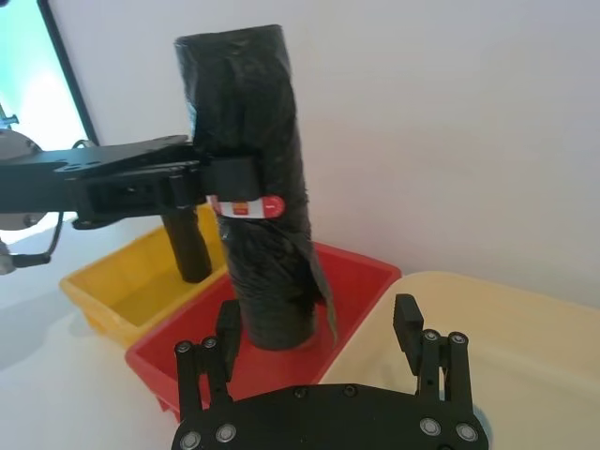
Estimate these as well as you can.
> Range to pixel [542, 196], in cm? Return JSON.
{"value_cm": 32.3}
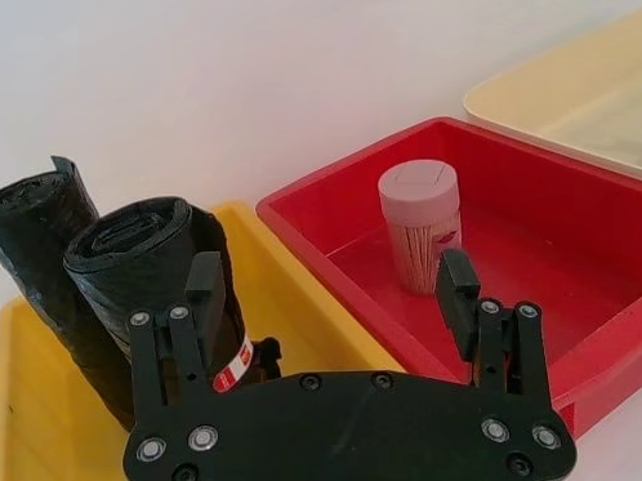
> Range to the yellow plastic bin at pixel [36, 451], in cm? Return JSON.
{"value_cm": 27.5}
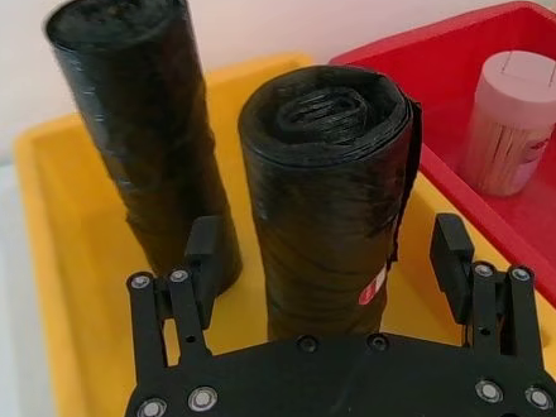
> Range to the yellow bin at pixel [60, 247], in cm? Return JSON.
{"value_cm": 25.2}
